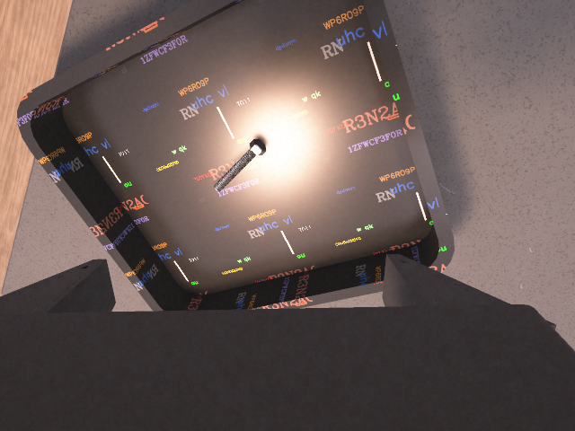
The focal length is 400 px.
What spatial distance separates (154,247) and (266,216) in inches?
3.21

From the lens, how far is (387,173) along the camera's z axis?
207 millimetres

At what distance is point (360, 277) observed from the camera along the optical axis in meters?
0.223

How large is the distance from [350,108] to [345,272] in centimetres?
9.3

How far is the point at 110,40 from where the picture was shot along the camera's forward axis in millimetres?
199

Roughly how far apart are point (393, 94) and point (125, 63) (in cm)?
13.2

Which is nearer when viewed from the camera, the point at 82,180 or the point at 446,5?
the point at 446,5

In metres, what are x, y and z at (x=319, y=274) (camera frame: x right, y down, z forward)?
(0.019, 0.035, 0.241)

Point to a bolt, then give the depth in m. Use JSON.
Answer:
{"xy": [242, 163], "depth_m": 0.212}

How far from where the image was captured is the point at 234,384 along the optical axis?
2.27 inches

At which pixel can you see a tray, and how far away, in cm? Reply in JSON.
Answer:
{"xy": [207, 116], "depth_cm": 20.8}

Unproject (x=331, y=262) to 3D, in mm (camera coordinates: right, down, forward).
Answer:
(27, 28, 243)

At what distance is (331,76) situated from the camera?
0.613ft

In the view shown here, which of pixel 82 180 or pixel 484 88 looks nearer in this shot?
pixel 484 88

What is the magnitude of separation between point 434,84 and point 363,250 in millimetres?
97

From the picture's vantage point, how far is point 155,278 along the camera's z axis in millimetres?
257

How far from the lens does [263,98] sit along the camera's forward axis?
0.648 ft

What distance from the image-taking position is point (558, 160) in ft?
0.629

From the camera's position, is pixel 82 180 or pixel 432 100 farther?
pixel 82 180
